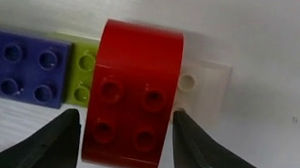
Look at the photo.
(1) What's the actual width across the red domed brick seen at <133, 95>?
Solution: That'd be about 3.0 cm.
